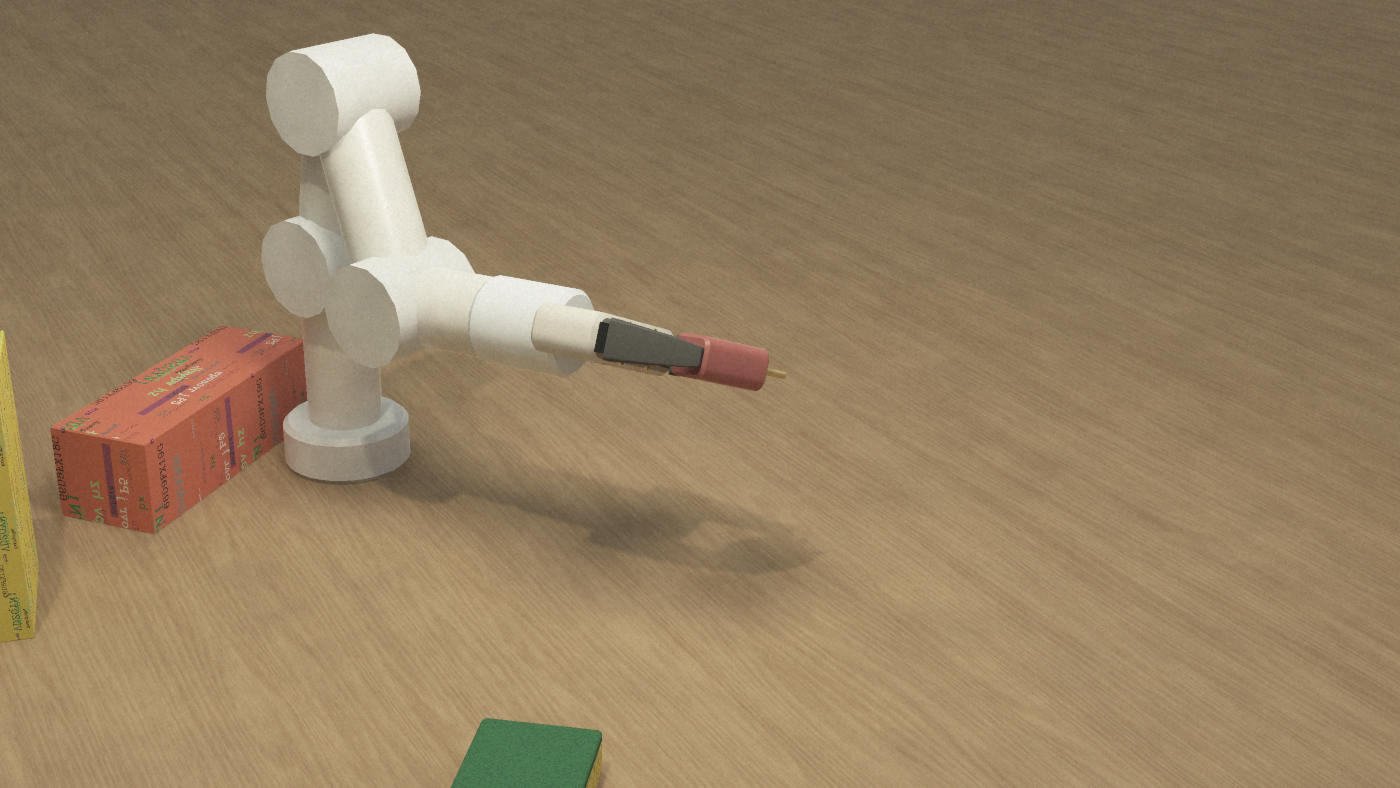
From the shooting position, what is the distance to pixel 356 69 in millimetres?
1113

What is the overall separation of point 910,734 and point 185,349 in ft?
2.073

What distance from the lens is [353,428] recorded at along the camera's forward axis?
4.025 ft

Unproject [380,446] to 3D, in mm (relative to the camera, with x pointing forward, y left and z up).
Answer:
(1223, 228, -38)

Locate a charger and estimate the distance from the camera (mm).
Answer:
[729, 363], 998 mm

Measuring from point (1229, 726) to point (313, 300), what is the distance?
65.1cm

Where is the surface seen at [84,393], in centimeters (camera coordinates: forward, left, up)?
(135.9, 48.9, 0.0)

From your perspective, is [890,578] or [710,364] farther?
[890,578]

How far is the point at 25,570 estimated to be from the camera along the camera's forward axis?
1.017 meters

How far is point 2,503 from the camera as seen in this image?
3.244 feet

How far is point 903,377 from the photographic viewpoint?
56.30 inches

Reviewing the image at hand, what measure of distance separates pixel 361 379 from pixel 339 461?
0.198 feet

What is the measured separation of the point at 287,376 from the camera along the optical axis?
1280mm

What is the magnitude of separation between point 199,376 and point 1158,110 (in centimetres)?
149.2

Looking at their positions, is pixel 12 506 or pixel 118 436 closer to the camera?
pixel 12 506

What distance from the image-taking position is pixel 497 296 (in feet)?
3.495

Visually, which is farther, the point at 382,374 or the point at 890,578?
the point at 382,374

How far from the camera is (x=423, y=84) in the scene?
2328 mm
